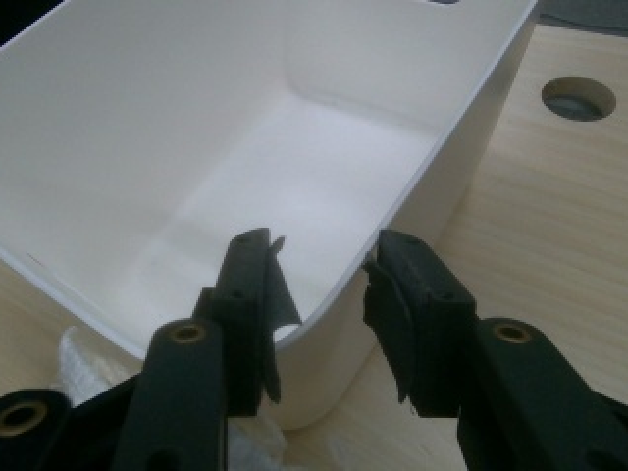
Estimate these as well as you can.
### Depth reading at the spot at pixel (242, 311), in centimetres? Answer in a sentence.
The estimated depth of the spot at pixel (242, 311) from the camera is 7.3 cm.

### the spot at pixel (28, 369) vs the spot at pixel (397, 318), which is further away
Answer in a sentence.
Out of the spot at pixel (28, 369) and the spot at pixel (397, 318), the one further from the camera is the spot at pixel (28, 369).

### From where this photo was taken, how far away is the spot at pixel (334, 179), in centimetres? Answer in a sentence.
The spot at pixel (334, 179) has a depth from the camera of 30.0 cm.

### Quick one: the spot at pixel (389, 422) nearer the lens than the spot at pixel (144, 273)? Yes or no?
yes

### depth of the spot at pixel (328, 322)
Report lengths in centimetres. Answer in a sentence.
From the viewpoint of this photo, the spot at pixel (328, 322) is 10.7 cm away.

